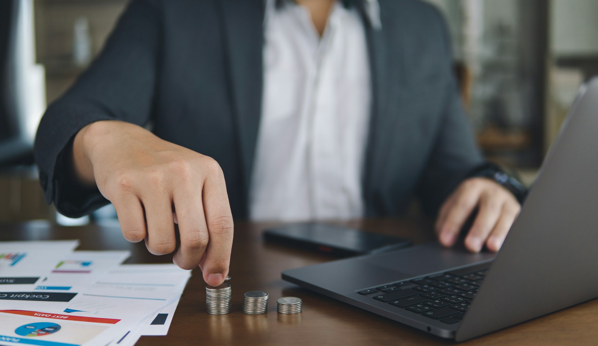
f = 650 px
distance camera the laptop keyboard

54.1 centimeters

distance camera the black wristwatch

81.6 centimeters

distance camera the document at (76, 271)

63.5 centimeters

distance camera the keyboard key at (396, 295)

53.9 centimeters

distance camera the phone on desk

75.6 centimeters

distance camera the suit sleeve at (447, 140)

115.8 centimeters

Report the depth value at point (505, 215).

73.3 centimeters

